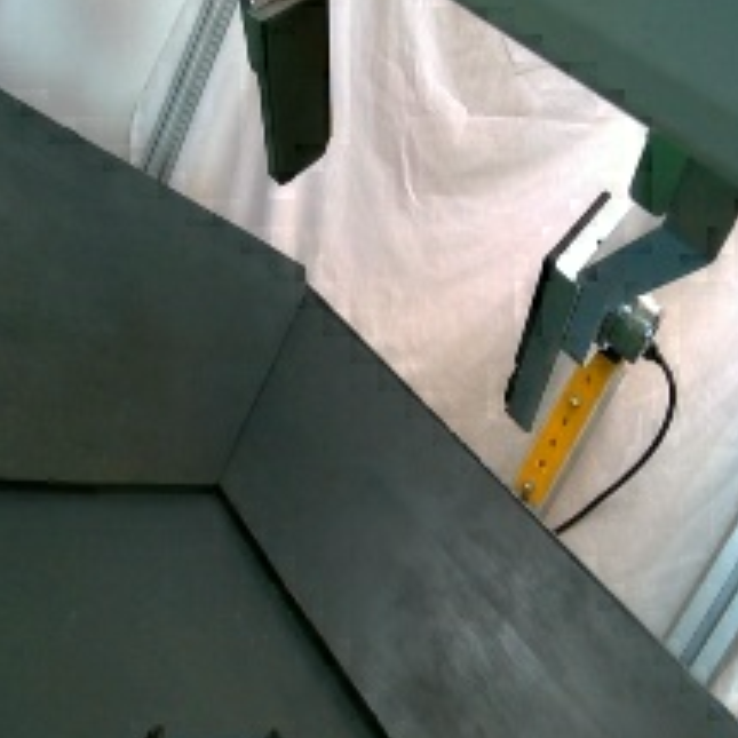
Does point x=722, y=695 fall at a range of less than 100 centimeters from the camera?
yes
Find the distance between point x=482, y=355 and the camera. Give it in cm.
about 63.2 centimeters
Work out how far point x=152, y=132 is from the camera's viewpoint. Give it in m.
about 0.944 meters
